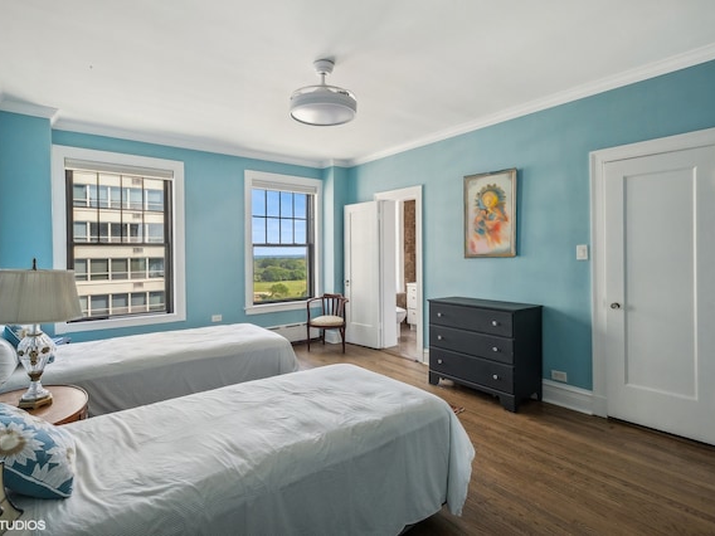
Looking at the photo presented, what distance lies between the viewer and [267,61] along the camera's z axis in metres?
2.75

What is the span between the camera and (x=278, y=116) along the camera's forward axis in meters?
3.89

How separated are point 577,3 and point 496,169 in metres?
1.89

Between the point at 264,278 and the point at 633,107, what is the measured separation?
4411 millimetres

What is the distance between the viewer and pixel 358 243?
5655mm

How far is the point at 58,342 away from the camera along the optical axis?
3.43 metres

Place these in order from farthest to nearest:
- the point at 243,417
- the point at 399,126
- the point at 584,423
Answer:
1. the point at 399,126
2. the point at 584,423
3. the point at 243,417

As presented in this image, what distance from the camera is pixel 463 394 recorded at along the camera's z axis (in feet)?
12.4

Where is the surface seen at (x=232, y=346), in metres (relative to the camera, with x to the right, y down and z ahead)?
(-1.04, 0.65, 3.22)

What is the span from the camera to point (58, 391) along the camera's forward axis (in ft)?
7.24

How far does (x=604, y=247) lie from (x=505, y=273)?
92 cm

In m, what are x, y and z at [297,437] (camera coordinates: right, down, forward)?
(-0.24, 0.68, 1.56)

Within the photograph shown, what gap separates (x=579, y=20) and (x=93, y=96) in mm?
3710

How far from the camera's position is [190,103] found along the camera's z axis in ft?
11.5

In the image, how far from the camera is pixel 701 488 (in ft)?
7.47

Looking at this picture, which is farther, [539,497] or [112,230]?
[112,230]

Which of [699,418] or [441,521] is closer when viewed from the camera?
[441,521]

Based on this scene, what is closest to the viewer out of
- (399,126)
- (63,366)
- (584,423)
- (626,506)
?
(626,506)

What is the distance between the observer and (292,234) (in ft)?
19.1

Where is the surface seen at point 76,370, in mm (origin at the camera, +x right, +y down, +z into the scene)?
(-1889, 688, 2575)

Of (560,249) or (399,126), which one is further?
(399,126)

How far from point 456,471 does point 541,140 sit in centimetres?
305

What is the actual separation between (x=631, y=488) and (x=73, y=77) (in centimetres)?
467
